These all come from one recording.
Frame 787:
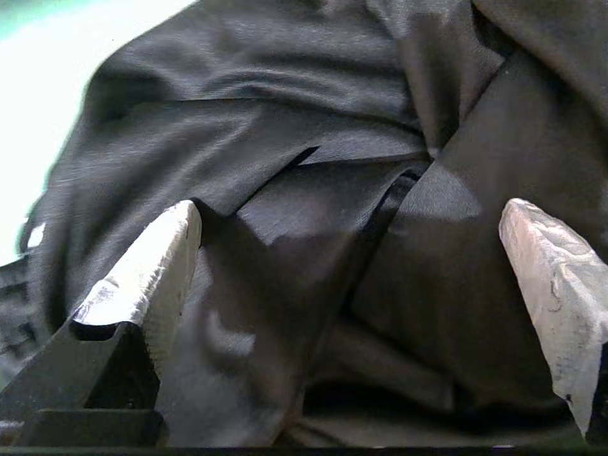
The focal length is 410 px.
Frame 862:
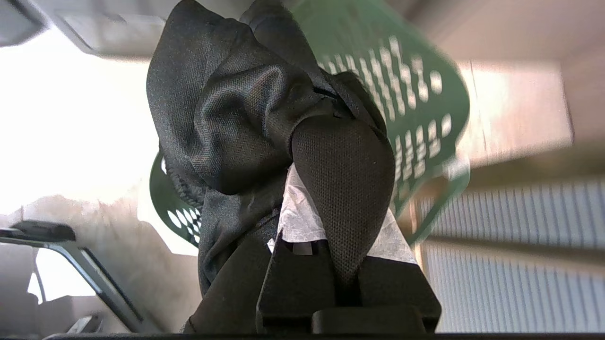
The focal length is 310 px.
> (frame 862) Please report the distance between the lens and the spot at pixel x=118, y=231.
~0.569 meters.
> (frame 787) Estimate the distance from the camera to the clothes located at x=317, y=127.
~0.131 meters.
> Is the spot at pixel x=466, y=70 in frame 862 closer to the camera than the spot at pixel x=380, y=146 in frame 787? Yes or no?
No.
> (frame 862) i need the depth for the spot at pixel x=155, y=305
~0.561 meters.
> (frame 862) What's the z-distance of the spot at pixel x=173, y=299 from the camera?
~0.567 meters.
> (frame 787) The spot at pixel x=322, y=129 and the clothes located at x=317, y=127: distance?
~0.002 meters.
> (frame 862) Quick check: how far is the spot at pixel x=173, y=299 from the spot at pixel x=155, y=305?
~0.032 meters.
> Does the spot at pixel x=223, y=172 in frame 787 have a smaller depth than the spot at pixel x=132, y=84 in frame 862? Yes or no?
Yes.
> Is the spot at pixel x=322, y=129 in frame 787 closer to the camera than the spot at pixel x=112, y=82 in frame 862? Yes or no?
Yes.
